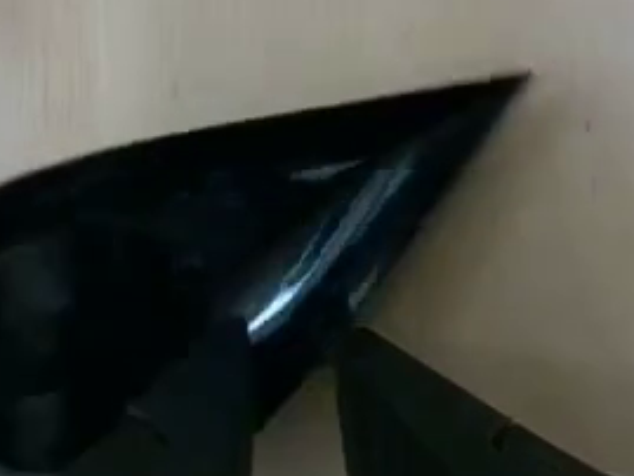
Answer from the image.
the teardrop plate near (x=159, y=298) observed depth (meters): 0.097
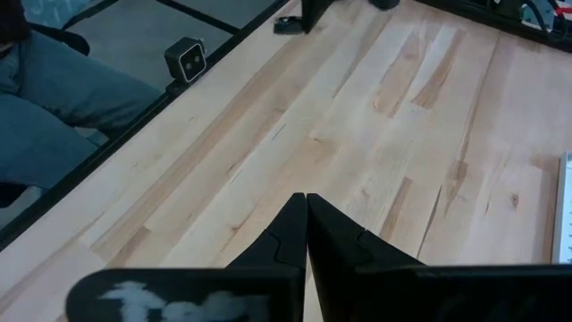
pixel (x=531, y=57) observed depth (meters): 0.504
